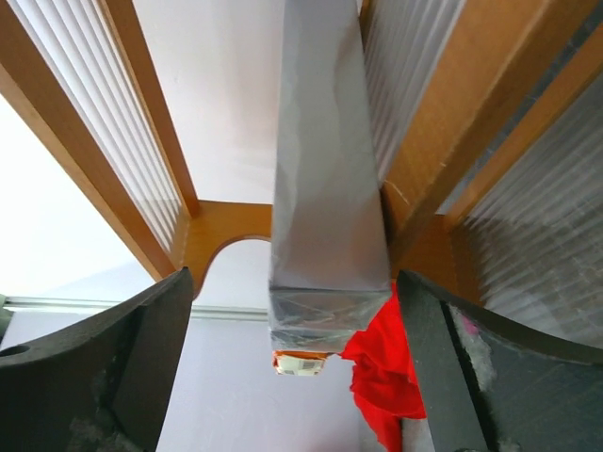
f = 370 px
The spot at (219,303) sits deeper in the scene than the spot at (90,392), by ninety-one centimetres.
A string stretched from the spot at (39,76) to the spot at (90,392) would measure eleven centimetres.
By my estimate, the spot at (438,167) is nine centimetres from the camera.
In the real scene, the spot at (219,303) and the spot at (500,399) are separated by ninety-six centimetres, point to point.
From where the picture was taken, the spot at (500,399) is about eight centimetres away.
The depth of the spot at (525,243) exceeds that of the spot at (39,76) by sixteen centimetres.
